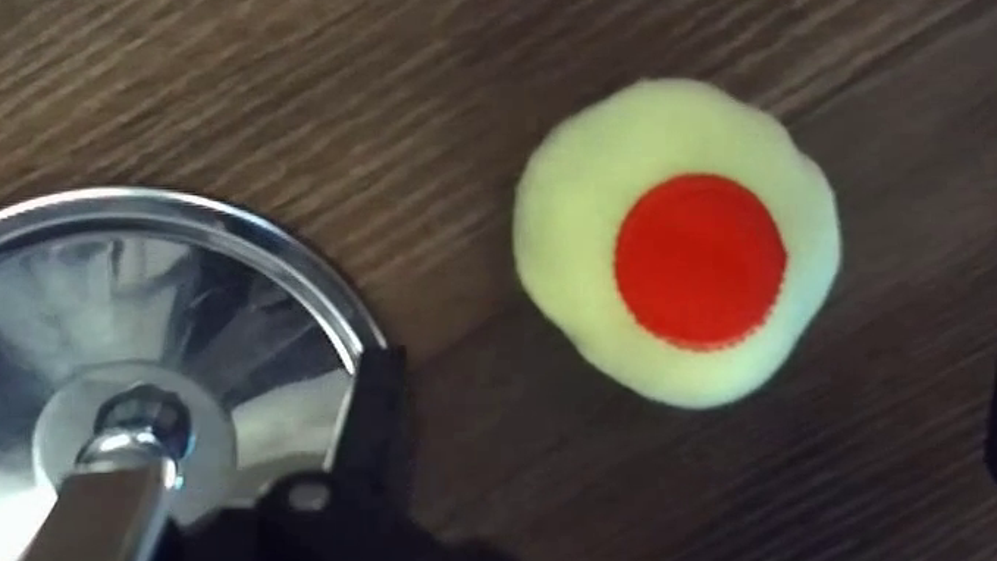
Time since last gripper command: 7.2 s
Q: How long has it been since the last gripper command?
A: It has been 7.2 seconds since the last gripper command.
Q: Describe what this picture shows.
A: A pale toy fried egg with a red yolk lies on a dark wood-grain surface, with a shiny round metal object and part of a black gripper at the lower left.
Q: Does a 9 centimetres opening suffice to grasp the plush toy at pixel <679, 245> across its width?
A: yep
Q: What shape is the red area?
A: round
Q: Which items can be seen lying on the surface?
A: toy fried egg, shiny metal lid-like object
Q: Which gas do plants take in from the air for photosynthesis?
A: Plants take in carbon dioxide for photosynthesis.
